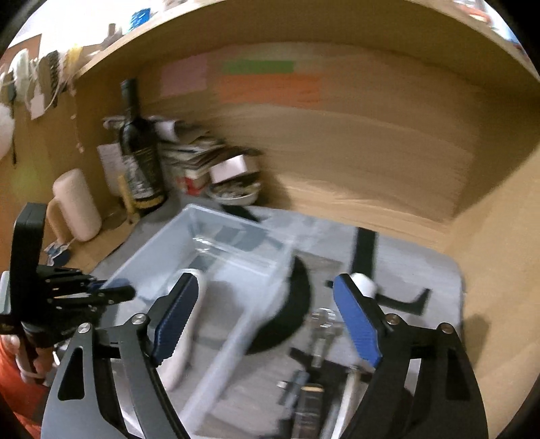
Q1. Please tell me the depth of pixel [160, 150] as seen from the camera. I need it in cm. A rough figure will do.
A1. 34 cm.

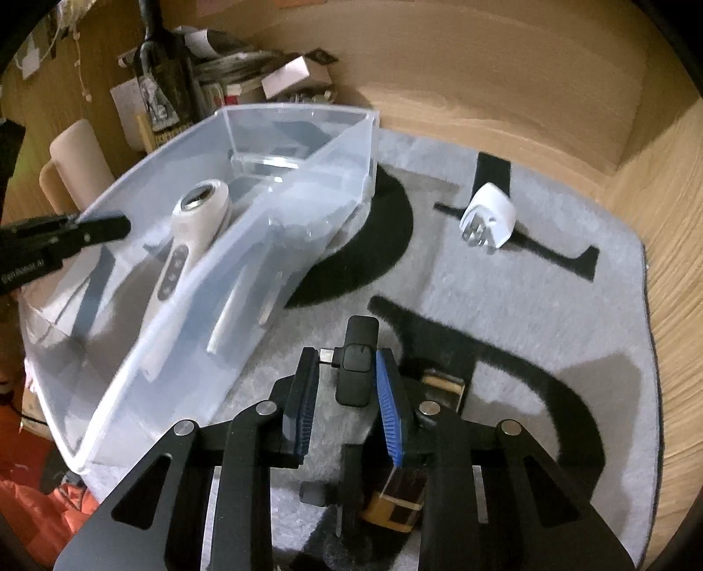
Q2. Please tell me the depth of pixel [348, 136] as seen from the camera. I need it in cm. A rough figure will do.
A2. 15 cm.

